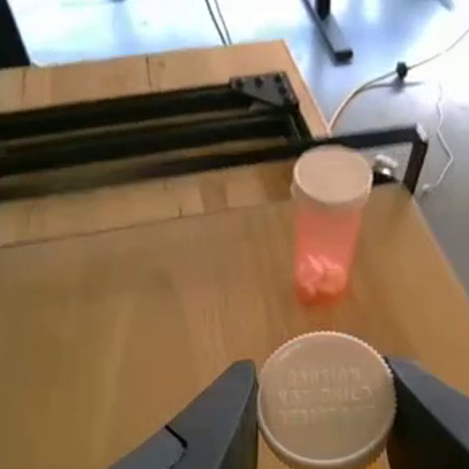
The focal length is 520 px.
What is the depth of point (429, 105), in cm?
198.6
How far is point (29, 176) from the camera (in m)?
0.478
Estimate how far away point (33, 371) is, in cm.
19.5
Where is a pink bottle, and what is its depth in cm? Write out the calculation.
Location: (331, 187)
Opposite edges: (295, 224), (360, 224)
Size in pixels = 360 − 295 = 65 px
True size ≈ 2.2 cm
Distance = focal length × true size / size in pixels = 520 × 2.2 / 65 = 17.6 cm
